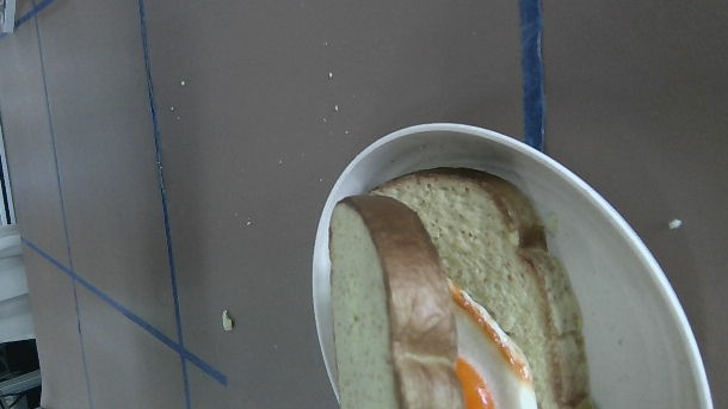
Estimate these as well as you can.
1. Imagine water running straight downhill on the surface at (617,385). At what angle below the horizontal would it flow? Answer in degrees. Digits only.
8
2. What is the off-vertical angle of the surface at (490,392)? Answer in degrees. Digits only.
76
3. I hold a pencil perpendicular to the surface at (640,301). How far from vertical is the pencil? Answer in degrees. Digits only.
17
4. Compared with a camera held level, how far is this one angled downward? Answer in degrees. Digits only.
40
